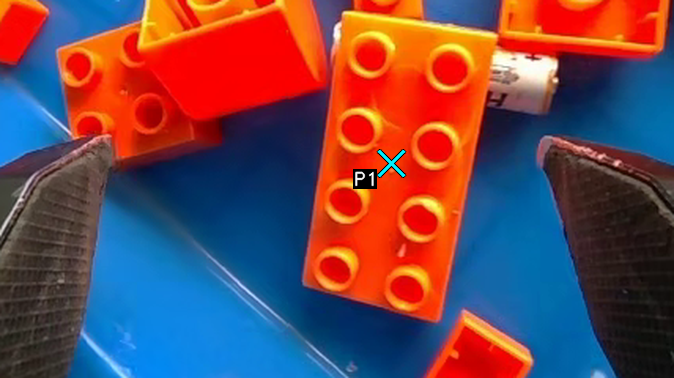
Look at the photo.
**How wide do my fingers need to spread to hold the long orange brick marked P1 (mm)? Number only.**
30

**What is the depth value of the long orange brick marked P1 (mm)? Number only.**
129

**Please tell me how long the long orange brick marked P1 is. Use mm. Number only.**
60

